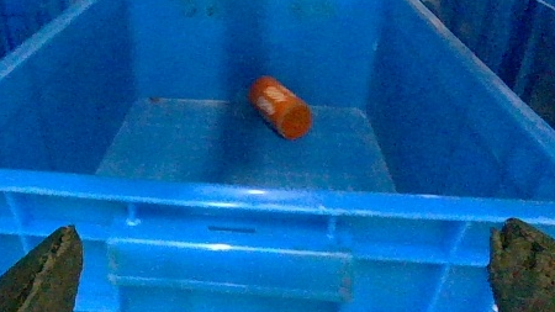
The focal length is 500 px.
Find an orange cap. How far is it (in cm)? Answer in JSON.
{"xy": [278, 104], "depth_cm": 55.0}
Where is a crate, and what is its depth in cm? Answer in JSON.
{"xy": [260, 264], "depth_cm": 20.2}
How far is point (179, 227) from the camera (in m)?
0.21
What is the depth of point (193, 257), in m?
0.20
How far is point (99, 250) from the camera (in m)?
0.22
